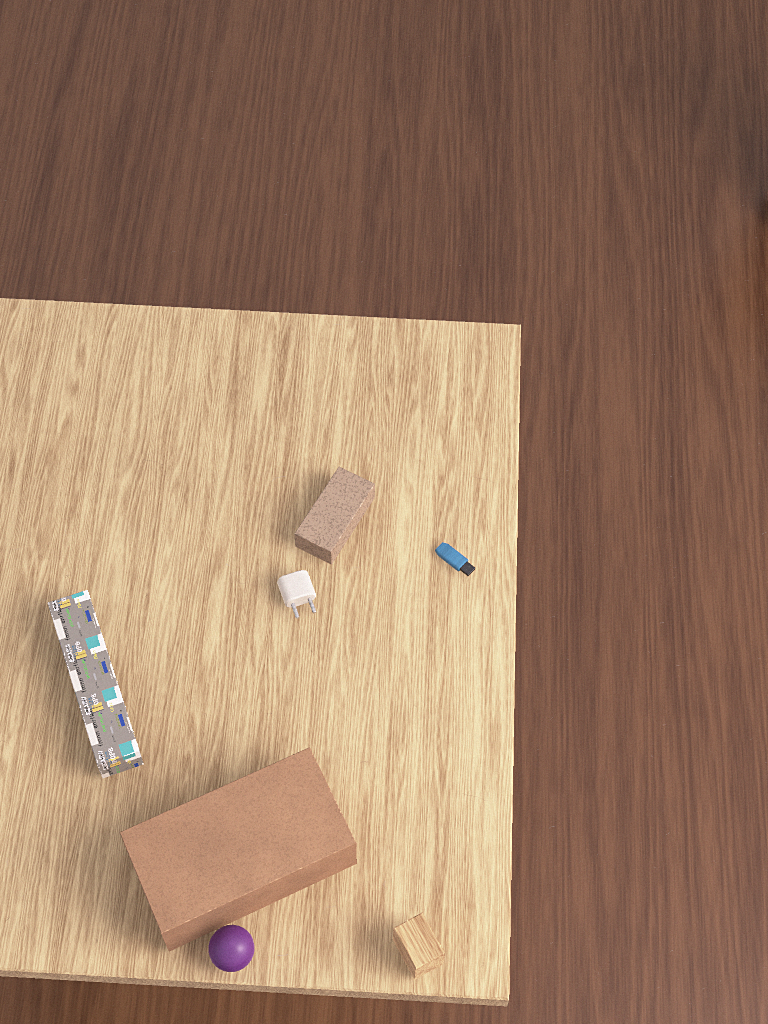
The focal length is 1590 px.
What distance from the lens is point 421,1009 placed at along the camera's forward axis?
218.1cm

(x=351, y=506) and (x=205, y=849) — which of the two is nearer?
(x=205, y=849)

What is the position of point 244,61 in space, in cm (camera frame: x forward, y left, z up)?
(304.5, 26.7, 86.2)

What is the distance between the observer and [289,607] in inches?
67.42

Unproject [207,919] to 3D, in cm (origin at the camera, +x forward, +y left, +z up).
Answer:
(150.5, 16.7, -38.5)

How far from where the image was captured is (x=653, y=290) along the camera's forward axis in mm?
2786

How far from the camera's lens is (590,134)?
2.962 m

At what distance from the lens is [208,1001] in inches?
85.97

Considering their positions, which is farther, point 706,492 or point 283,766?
point 706,492

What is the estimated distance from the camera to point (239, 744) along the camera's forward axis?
1640mm

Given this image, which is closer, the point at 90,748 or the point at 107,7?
the point at 90,748

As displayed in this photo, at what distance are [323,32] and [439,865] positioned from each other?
1.983m

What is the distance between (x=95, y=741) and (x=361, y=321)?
610 millimetres

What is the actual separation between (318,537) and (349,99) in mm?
1509

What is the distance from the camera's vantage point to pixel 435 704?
1664mm

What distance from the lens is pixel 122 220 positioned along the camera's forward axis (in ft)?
9.358

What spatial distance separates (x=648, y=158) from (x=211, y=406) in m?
1.395
